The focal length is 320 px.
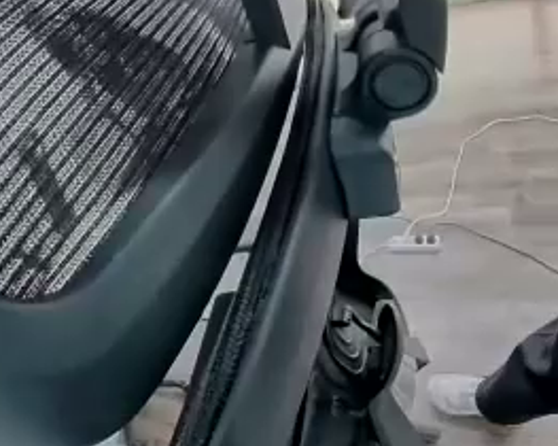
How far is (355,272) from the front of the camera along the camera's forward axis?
385 mm

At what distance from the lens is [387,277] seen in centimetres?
124.6

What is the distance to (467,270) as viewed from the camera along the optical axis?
1.133 meters

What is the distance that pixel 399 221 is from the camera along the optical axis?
1384 mm

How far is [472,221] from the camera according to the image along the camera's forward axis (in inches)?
49.19
